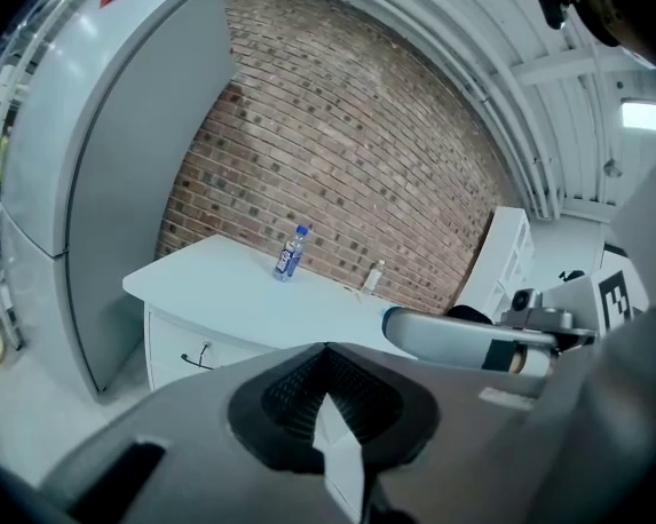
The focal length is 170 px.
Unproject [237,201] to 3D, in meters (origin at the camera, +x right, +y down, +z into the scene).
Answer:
(-0.423, -0.283, 0.725)

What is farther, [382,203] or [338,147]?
[382,203]

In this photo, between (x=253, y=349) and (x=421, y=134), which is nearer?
(x=253, y=349)

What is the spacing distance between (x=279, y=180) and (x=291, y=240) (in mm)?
375

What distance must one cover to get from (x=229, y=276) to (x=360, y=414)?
0.486 m

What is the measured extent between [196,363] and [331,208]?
82.7 centimetres

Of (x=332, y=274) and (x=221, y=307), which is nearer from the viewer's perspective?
(x=221, y=307)

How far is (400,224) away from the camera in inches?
39.63

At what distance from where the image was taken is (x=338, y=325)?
50.3cm

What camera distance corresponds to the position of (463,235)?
121.4 centimetres

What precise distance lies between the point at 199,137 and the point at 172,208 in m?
0.363

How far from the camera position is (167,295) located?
9.99 inches

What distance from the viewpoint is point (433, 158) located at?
3.080 feet

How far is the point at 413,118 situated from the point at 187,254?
135.3cm

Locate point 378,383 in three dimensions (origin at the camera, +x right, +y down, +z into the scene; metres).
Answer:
(0.023, 0.054, 0.066)

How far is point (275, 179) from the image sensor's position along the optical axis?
745mm

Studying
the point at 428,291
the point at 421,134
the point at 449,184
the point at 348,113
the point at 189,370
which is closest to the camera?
the point at 189,370

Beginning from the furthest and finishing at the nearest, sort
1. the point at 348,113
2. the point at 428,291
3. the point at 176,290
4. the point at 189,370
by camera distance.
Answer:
the point at 428,291 → the point at 348,113 → the point at 189,370 → the point at 176,290

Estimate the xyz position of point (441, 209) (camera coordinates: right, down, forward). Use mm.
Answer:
(805, -367, 1072)

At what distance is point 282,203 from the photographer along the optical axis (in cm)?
78.7

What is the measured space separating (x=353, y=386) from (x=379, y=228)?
38.31 inches

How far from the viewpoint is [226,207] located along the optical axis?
0.717 metres

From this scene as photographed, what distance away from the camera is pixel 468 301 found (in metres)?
1.242
